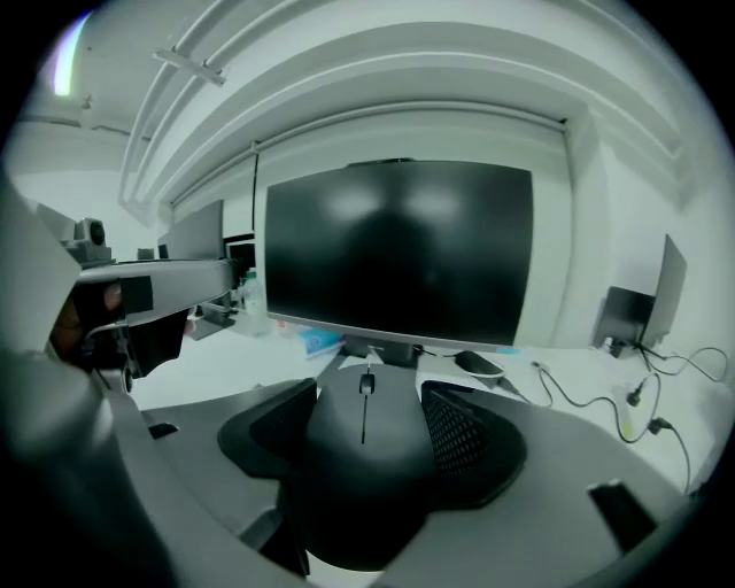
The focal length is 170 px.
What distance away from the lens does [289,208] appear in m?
0.316

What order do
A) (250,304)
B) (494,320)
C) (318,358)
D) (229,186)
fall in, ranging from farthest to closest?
(229,186)
(250,304)
(318,358)
(494,320)

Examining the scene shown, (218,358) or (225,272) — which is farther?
(218,358)

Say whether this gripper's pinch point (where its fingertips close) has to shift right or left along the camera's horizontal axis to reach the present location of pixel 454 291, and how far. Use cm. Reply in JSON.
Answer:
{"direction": "right", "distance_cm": 14.2}

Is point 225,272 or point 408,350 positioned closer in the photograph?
point 225,272

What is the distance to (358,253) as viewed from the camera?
0.953ft

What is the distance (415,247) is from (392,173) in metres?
0.129

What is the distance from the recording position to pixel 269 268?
0.359 metres

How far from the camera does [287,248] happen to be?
0.334m

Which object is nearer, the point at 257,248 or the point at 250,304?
the point at 250,304

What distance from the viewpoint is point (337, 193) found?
0.923 feet

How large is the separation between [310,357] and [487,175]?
0.517m

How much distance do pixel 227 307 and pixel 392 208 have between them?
0.494 meters

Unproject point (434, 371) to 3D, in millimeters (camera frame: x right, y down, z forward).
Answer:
(158, 181, 380)

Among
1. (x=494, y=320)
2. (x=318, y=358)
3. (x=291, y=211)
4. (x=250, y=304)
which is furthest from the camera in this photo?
(x=250, y=304)

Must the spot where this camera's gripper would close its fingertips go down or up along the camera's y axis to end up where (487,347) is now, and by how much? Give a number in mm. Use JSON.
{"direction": "down", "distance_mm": 35}

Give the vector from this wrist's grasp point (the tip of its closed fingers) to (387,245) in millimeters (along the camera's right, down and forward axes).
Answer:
(38, -135, 167)

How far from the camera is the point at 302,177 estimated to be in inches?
11.64

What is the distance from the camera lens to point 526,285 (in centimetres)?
22.0

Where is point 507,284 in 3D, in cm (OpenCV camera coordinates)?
(21.7, -1.8, 22.9)

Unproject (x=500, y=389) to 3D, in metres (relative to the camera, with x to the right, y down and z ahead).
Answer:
(0.287, 0.206, 0.297)

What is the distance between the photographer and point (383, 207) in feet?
0.865

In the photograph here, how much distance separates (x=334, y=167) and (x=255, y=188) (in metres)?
0.568

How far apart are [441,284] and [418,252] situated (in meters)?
0.062

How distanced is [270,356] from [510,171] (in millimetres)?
647

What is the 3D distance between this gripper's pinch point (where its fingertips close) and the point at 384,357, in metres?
0.305

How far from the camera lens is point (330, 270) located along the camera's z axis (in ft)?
1.028
